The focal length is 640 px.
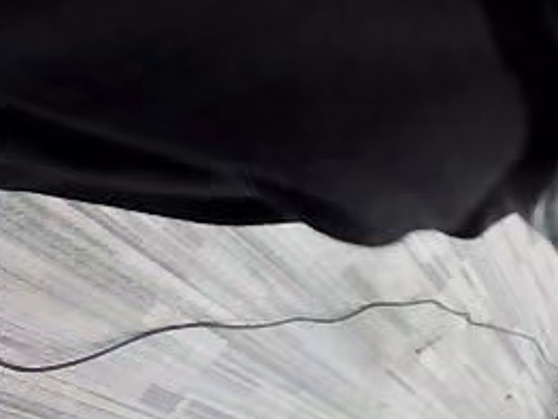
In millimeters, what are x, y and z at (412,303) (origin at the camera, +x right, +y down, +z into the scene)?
(316, 224, 1533)

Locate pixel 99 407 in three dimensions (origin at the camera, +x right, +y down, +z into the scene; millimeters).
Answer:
(-242, 277, 1042)

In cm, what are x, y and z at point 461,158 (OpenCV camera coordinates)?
(2.6, -0.7, 9.1)

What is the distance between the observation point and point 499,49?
0.083m

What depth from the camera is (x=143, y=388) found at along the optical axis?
1080mm

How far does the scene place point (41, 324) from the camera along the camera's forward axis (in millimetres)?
918

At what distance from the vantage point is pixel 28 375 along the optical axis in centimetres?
94.1

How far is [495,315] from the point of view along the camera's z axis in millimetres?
1905

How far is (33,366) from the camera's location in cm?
94.1

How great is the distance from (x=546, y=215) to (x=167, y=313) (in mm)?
979

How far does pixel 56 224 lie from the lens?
86.7 centimetres

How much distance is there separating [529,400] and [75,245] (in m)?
1.951

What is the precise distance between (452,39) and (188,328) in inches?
40.52

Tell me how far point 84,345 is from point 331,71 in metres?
0.946

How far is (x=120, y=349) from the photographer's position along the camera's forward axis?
101.7 cm

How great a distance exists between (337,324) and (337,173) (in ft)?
4.206

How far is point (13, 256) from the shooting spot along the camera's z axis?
0.850 m
